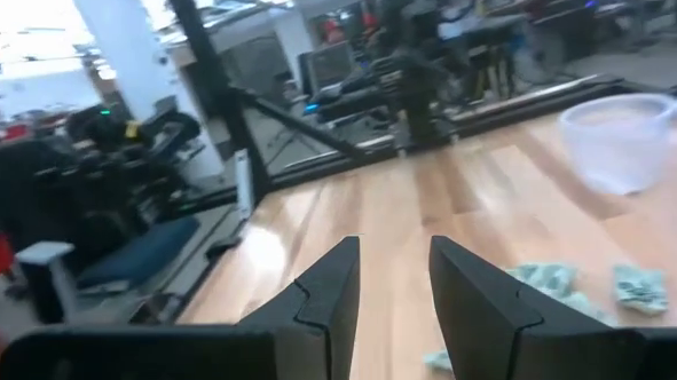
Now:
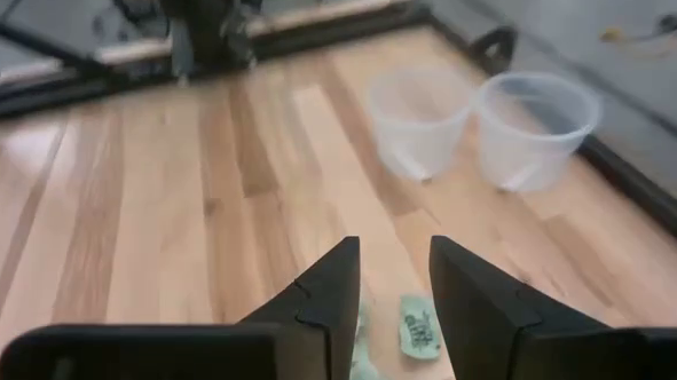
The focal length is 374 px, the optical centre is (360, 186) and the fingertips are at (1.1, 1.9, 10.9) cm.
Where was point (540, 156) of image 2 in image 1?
out of view
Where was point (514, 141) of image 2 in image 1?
out of view
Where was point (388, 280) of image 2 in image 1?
[597, 262]
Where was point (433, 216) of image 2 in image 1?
[642, 217]
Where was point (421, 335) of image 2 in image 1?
[640, 296]
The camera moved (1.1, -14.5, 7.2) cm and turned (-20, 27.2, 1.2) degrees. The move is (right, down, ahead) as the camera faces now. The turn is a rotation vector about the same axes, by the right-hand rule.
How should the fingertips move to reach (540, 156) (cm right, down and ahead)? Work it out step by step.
Same point in image 1: out of view, so can't triangulate
Depth by eye ≈ 32.9 cm
Right of the camera ≈ 16.0 cm
Down from the camera ≈ -2.6 cm
Offset = (right, down, depth) − fingertips = (16.0, -2.6, 32.9) − (1.1, 1.9, 10.9) = (14.9, -4.5, 22.0) cm
Would the fingertips close on that exact spot? no
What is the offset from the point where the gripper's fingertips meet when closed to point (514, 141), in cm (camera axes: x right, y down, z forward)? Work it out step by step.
Same point in image 1: out of view, so can't triangulate
Depth by eye ≈ 32.3 cm
Right of the camera ≈ 13.5 cm
Down from the camera ≈ -3.9 cm
Offset = (right, down, depth) − fingertips = (13.5, -3.9, 32.3) − (1.1, 1.9, 10.9) = (12.4, -5.8, 21.4) cm
Would the fingertips close on that exact spot? no
